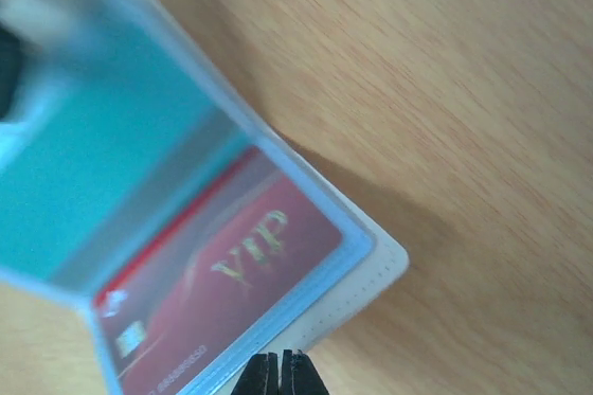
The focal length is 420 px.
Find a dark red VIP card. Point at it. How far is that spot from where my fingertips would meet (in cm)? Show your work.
Where the fingertips would meet: pixel (279, 376), depth ~ 9.5 cm
Dark red VIP card: pixel (252, 236), depth ~ 12.9 cm
Ahead = object depth - fingertip depth = 12.9 - 9.5 = 3.4 cm
Right of the fingertips ~ -0.8 cm
Down from the fingertips ~ -3.1 cm
Distance = sqrt(ahead**2 + right**2 + down**2) = sqrt(3.4**2 + (-0.8)**2 + (-3.1)**2) = 4.7 cm
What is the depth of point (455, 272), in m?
0.149
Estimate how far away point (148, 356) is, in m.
0.130
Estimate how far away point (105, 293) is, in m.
0.151
